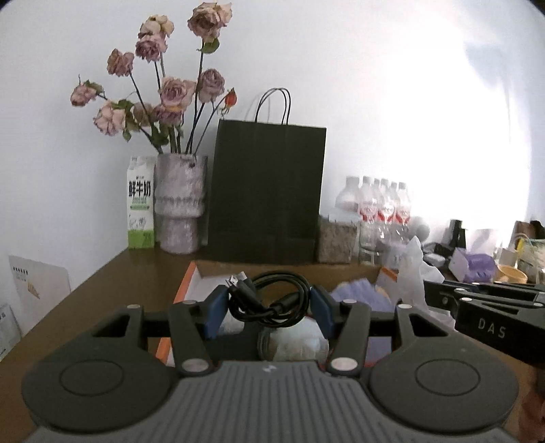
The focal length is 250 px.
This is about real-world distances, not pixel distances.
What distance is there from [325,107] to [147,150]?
1.704ft

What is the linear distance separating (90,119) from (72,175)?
19.4 centimetres

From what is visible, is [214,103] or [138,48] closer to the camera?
[138,48]

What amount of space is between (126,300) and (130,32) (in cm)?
79.2

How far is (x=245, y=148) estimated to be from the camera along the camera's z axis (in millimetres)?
561

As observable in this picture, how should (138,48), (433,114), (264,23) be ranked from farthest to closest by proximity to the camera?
(433,114), (264,23), (138,48)

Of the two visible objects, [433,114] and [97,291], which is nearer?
[97,291]

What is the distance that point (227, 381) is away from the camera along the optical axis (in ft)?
0.171

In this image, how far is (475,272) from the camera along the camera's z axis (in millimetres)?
512

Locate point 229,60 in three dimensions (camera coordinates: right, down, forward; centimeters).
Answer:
(-11.4, -46.8, 59.5)

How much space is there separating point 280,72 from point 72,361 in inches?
29.17

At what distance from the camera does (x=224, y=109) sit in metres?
0.436

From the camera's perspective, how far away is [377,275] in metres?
0.435

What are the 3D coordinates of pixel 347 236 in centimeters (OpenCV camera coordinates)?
(19.5, 2.1, 62.1)

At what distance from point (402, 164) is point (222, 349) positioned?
0.717 metres

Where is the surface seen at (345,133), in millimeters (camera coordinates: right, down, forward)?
(215, -269, 667)

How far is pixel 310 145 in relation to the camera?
0.557 meters

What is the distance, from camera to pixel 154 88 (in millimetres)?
596

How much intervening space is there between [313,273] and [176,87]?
0.427 meters

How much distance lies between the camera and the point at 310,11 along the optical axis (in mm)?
562

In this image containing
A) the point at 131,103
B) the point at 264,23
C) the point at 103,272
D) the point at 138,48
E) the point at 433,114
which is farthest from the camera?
the point at 433,114

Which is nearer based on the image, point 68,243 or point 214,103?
point 214,103

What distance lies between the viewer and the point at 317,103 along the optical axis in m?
0.642
